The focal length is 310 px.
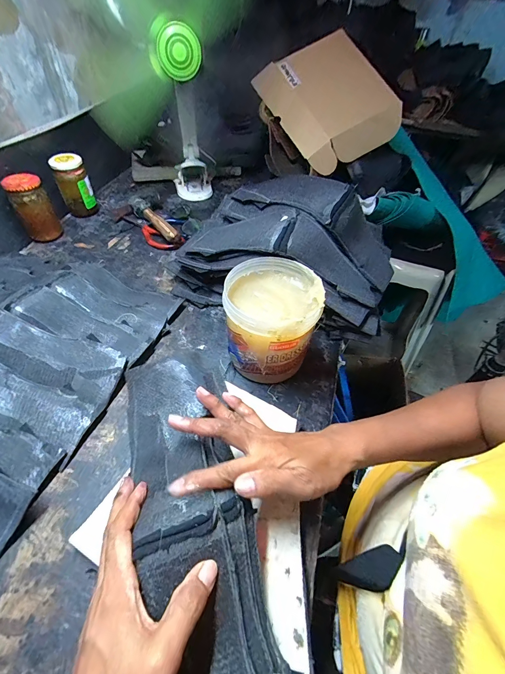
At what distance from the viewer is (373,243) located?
58.3 centimetres

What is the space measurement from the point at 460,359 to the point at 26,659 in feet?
5.612

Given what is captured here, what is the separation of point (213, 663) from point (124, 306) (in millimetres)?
426

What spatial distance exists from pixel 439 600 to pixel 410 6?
5.521 feet

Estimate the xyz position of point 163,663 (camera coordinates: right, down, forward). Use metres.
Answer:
(-0.050, 0.184, 0.177)

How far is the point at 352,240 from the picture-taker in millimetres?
540

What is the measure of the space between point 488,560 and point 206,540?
0.604ft

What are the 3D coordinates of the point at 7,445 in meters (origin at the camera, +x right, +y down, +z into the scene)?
(-0.268, 0.118, 0.342)

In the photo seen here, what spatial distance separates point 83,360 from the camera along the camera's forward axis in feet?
1.353

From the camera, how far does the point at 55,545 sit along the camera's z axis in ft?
1.001

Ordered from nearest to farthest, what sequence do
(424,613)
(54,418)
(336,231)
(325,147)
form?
1. (424,613)
2. (54,418)
3. (336,231)
4. (325,147)

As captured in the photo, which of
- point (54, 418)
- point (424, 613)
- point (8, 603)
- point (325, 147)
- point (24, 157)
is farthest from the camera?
point (325, 147)

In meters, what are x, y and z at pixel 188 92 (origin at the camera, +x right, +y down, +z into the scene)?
(-0.131, -0.497, 0.637)

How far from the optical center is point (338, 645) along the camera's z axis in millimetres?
341

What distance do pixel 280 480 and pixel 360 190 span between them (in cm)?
81.2

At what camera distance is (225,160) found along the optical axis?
2.656 ft

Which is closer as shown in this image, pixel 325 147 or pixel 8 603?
pixel 8 603

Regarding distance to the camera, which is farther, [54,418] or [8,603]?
[54,418]

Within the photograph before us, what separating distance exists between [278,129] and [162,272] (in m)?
0.496

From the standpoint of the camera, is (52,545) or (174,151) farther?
(174,151)

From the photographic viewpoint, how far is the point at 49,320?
1.415ft

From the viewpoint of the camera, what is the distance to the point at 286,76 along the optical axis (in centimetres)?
76.2

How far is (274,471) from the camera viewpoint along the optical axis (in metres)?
0.262
